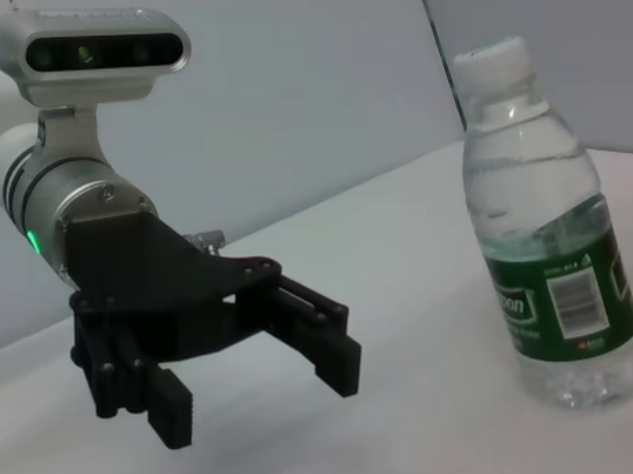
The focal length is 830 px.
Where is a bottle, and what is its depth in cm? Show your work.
Position in the image: (537, 201)
Edge pixels: (488, 46), (598, 406)
Apparent size = √((598 - 488)² + (406 - 46)²) = 376 px
Real size ≈ 18.0 cm
Distance from the camera = focal length × real size / apparent size = 830 × 18.0 / 376 = 39.7 cm
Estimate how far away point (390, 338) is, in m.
0.551
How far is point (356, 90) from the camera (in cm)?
88.8
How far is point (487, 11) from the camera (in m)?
0.805
